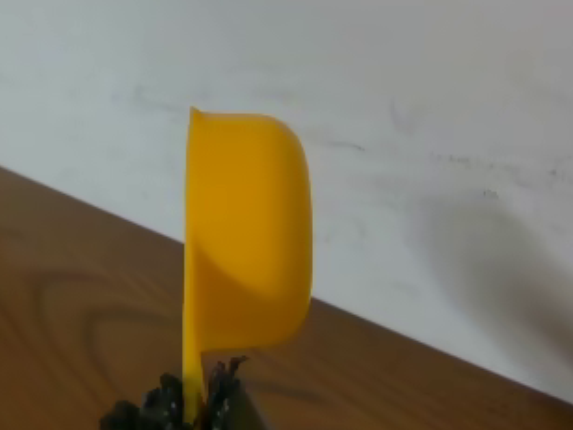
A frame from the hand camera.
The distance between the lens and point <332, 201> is 0.367 m.
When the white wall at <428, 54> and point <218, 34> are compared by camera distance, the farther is point <218, 34>.
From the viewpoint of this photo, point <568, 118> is 0.253 m away.
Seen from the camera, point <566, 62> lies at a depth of 0.241 m.
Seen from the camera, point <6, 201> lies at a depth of 0.642 m.
